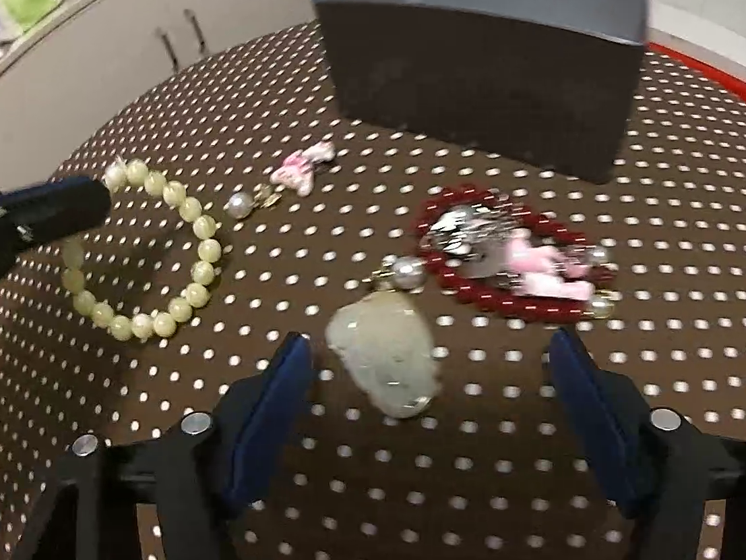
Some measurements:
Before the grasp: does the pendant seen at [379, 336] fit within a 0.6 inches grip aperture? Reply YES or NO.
NO.

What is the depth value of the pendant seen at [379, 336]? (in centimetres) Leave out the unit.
12.9

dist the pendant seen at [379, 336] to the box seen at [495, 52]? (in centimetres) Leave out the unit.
11.1

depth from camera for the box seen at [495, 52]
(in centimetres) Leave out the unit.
14.7

